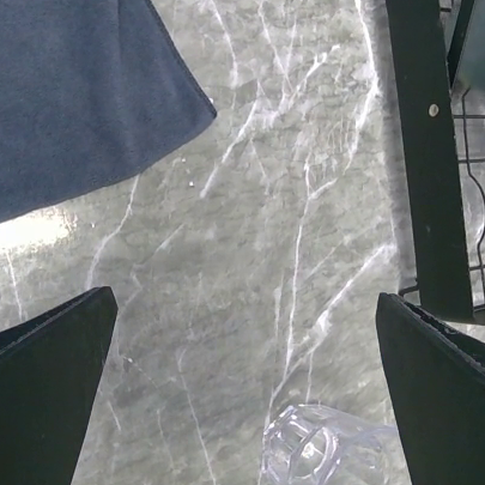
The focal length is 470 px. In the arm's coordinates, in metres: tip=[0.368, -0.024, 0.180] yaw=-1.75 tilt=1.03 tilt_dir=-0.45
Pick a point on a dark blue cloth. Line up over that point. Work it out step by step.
Dark blue cloth: pixel (37, 82)
Spot straight below the gripper: (148, 294)
Error right in the image ≈ -0.072 m
Error up in the image ≈ 0.123 m
Image right, in the arm's axes = (cos(yaw), sin(yaw)) = (cos(-1.75), sin(-1.75)) = (-0.178, -0.984)
Image up, in the arm's axes = (-sin(yaw), cos(yaw)) = (0.984, -0.178)
Move = error right * image right + error up * image up = -0.072 * (-0.178, -0.984) + 0.123 * (0.984, -0.178) = (0.134, 0.049) m
Goal = tip + move = (0.368, -0.024) + (0.134, 0.049) = (0.502, 0.025) m
Length of the move = sqrt(0.134^2 + 0.049^2) = 0.143 m
Already lined up (within 0.02 m)? 0.143 >= 0.02, so no
